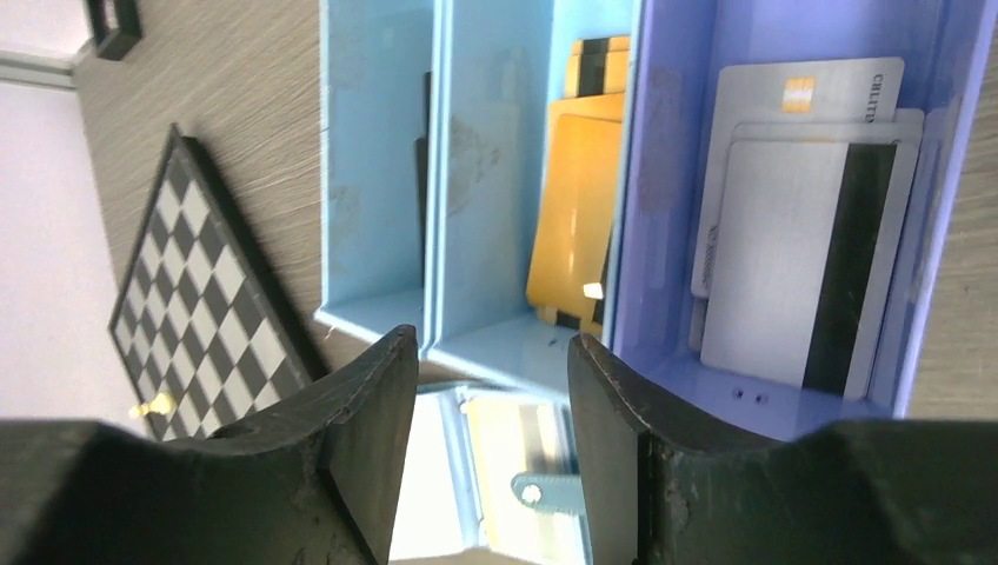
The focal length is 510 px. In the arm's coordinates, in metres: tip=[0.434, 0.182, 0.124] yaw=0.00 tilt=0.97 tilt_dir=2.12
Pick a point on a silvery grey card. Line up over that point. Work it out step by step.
Silvery grey card: pixel (816, 194)
Where the gripper would land: (618, 306)
Gap right in the image ~ 0.071 m
Gap up in the image ~ 0.044 m
Image right, in the arm's axes = (cos(yaw), sin(yaw)) = (cos(0.00), sin(0.00)) = (1.000, 0.000)
Image up, in the arm's axes = (-sin(yaw), cos(yaw)) = (0.000, 1.000)
Move = gap right * image right + gap up * image up = 0.071 * (1.000, 0.000) + 0.044 * (0.000, 1.000) = (0.071, 0.044) m
Target = tip + move = (0.434, 0.182) + (0.071, 0.044) = (0.505, 0.226) m
Length of the move = sqrt(0.071**2 + 0.044**2) = 0.084 m
Lined up before the move (within 0.02 m)? 0.084 >= 0.02, so no
